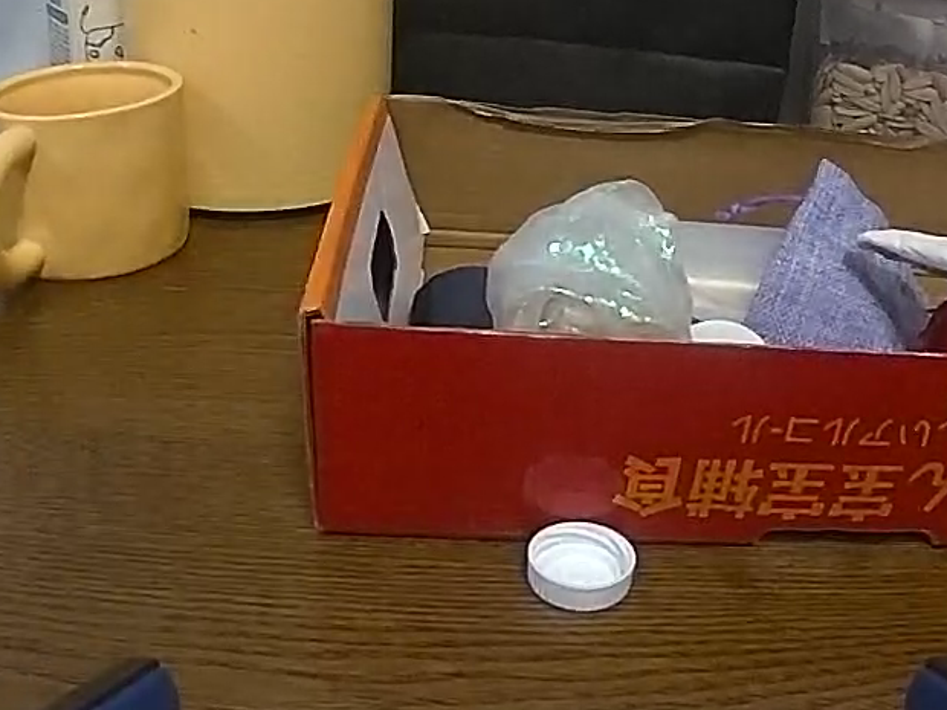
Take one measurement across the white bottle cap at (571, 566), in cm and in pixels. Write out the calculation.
Actual span ≈ 3.0 cm
Edge pixels: (527, 566), (634, 566)
Span in the image = 634 - 527 = 107 px
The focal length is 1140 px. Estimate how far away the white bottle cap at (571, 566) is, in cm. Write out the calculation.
Depth = focal length * actual span / span in the image = 1140 * 3.0 / 107 = 32.0 cm
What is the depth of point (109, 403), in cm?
39.0
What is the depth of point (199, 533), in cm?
32.9
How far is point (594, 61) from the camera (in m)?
0.657
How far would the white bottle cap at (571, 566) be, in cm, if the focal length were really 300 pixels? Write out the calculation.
Depth = focal length * actual span / span in the image = 300 * 3.0 / 107 = 8.4 cm
